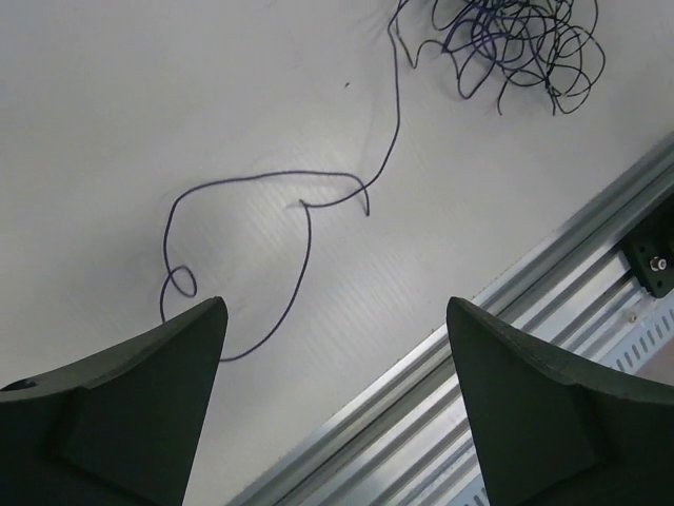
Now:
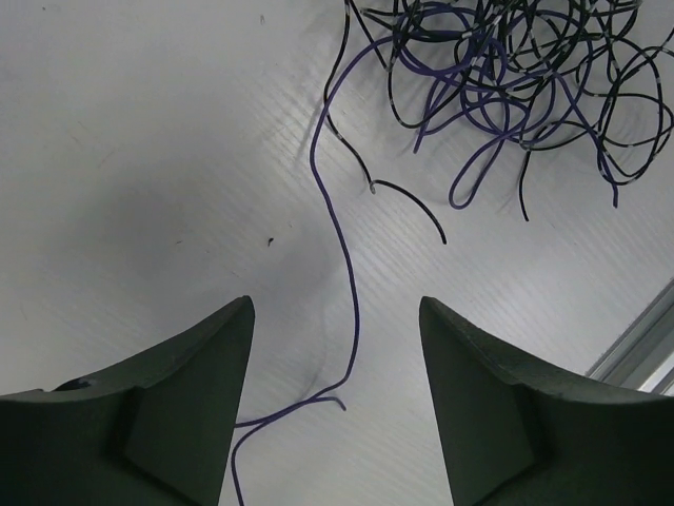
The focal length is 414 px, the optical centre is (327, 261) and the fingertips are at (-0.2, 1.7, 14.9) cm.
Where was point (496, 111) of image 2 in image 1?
[490, 46]
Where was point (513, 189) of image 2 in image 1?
[494, 103]
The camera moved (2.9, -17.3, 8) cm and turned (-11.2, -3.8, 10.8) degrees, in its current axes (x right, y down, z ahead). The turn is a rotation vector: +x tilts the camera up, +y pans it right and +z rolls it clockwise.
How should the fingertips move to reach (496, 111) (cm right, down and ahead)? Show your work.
Same point in image 1: (490, 46)
Lens distortion: small
Without the rotation = (490, 46) rotated by (11.2, 3.8, -10.8) degrees = (489, -115)
Parallax in y = -115 − 111 = -226 px
Pixels from centre = -115 − 261 = -376 px
Depth = (focal length × move down − pixels from centre × move ahead) / parallax = (414 × (-17.3) − (-376) × 8) / (-226) = (-7162.2 − (-3008)) / (-226) = -4154.2 / (-226) = 18.4 cm
Right of the camera ≈ 7.7 cm
Down from the camera ≈ -6.8 cm
Offset = (right, down, depth) − fingertips = (7.7, -6.8, 18.4) − (-0.2, 1.7, 14.9) = (7.9, -8.5, 3.5) cm
Is that point where the fingertips would close? no
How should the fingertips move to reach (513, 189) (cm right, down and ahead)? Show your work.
Same point in image 1: (494, 103)
Lens distortion: small
Without the rotation = (494, 103) rotated by (11.2, 3.8, -10.8) degrees = (502, -42)
Parallax in y = -42 − 189 = -231 px
Pixels from centre = -42 − 261 = -303 px
Depth = (focal length × move down − pixels from centre × move ahead) / parallax = (414 × (-17.3) − (-303) × 8) / (-231) = (-7162.2 − (-2424)) / (-231) = -4738.2 / (-231) = 20.5 cm
Right of the camera ≈ 9.4 cm
Down from the camera ≈ -3.6 cm
Offset = (right, down, depth) − fingertips = (9.4, -3.6, 20.5) − (-0.2, 1.7, 14.9) = (9.6, -5.3, 5.6) cm
Is that point where the fingertips would close? no
